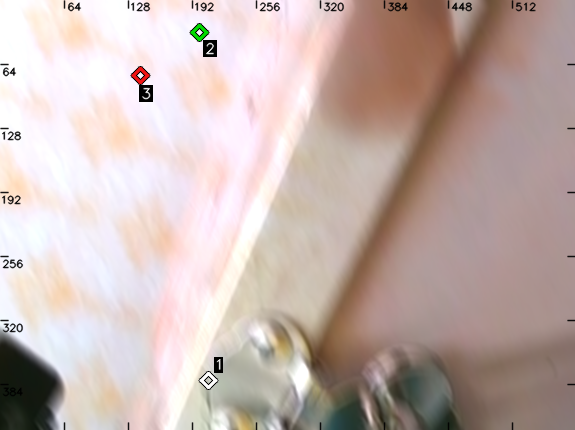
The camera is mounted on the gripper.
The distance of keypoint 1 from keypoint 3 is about 59.4 cm.
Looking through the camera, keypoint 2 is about 68.1 cm away.
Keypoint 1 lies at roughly 10.2 cm from the camera.
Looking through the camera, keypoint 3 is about 66.7 cm away.
